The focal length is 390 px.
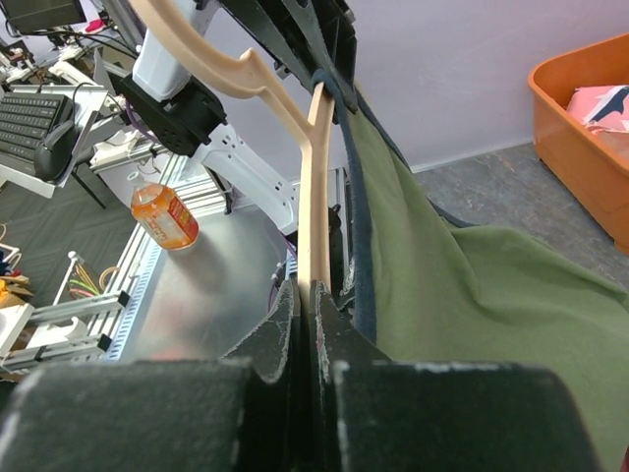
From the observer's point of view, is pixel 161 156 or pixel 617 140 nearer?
pixel 617 140

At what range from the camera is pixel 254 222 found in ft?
2.984

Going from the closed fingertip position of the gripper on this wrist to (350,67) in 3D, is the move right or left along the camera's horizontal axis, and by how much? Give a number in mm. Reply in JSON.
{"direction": "right", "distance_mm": 30}

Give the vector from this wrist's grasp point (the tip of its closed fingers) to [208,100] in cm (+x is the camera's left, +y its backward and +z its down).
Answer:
(15.3, -41.9, -22.3)

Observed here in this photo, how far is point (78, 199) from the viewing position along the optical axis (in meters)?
3.152

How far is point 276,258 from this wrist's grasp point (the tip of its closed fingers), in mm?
658

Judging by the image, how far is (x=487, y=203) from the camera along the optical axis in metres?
0.723

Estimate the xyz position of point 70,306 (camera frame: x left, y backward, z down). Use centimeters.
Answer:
(55.4, -86.9, 15.9)

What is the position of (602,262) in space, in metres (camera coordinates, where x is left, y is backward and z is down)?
(-0.438, -0.573, 0.038)

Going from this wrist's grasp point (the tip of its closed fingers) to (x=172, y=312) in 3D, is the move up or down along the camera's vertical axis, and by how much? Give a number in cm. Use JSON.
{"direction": "down", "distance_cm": 13.5}

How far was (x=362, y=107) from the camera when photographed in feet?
0.945

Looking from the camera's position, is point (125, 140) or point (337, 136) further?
point (125, 140)

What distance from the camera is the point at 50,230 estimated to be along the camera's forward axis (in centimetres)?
292.9

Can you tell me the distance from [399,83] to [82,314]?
0.855 metres

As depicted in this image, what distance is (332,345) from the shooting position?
8.6cm

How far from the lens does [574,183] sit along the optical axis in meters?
0.630

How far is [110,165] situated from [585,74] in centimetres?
140.6

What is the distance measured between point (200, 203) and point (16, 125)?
0.438m

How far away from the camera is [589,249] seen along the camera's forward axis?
595 millimetres

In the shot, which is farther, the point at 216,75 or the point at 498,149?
the point at 498,149

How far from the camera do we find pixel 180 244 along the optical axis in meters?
0.897

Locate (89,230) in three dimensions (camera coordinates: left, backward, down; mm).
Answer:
(1601, -2736, -45)

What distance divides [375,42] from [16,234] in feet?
11.387

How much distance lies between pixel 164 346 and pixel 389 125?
0.656 m

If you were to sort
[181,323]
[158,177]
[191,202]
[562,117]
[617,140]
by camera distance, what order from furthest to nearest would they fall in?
[158,177] > [191,202] > [181,323] > [562,117] > [617,140]

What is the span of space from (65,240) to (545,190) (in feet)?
9.910

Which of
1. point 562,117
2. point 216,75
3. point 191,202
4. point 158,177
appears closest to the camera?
point 216,75
